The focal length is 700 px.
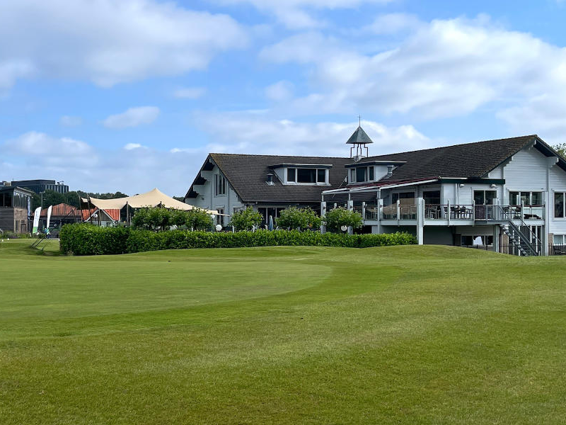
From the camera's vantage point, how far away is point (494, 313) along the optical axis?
11732 mm

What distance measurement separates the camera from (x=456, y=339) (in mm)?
9605

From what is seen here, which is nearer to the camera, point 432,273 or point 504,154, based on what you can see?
point 432,273

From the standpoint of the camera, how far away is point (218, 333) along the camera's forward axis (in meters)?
9.83

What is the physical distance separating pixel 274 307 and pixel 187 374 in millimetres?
4482

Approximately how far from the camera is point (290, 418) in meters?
6.66

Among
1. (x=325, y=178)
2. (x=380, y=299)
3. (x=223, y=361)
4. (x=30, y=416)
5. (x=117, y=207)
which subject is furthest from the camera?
(x=325, y=178)

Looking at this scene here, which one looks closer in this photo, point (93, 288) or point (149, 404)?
point (149, 404)

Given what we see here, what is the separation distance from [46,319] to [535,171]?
1632 inches

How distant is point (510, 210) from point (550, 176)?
20.0 ft

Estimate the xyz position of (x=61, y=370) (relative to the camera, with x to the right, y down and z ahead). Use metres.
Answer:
(-2.50, 1.77, 7.90)

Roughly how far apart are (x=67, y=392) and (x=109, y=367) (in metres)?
0.82

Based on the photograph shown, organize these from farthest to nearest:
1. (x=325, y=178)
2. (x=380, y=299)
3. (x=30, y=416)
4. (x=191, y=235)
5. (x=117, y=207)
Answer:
(x=325, y=178)
(x=117, y=207)
(x=191, y=235)
(x=380, y=299)
(x=30, y=416)

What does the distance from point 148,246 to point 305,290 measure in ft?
73.4

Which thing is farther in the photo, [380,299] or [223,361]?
[380,299]

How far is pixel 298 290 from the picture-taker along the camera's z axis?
14.9m

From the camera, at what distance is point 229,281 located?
16382 mm

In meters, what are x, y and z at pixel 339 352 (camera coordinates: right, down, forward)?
(0.71, 1.75, 8.79)

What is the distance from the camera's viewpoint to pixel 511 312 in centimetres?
1182

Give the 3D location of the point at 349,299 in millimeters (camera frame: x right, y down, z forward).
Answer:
(1278, 1674, 13525)

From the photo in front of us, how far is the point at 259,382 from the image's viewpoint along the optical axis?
7.60m

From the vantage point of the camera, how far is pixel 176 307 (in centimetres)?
1198

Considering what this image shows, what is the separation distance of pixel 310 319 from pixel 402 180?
37.5 m
